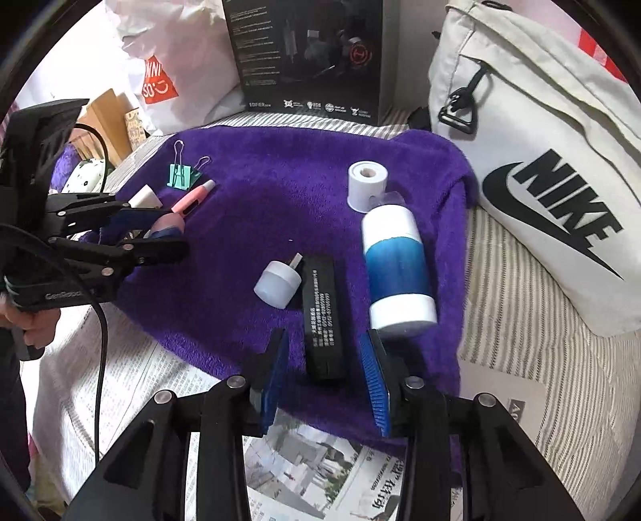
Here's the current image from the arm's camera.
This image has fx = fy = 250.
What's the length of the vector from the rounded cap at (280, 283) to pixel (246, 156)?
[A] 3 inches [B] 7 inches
B
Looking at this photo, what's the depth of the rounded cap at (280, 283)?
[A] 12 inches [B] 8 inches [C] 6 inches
C
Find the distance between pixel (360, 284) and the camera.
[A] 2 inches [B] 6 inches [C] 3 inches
B
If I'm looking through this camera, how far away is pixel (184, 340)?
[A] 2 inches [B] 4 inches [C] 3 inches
B
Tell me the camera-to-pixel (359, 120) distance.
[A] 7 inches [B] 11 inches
B
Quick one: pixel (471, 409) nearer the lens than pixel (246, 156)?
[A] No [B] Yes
B
